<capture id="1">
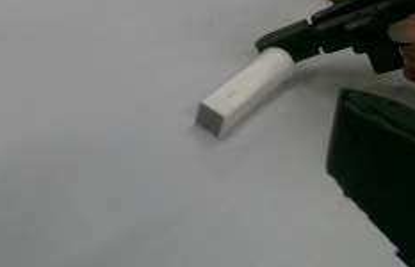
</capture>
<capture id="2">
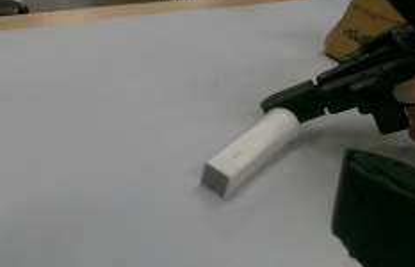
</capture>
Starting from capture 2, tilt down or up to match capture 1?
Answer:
down
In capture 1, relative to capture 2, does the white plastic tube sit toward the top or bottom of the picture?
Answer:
top
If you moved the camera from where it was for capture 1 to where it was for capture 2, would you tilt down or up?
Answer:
up
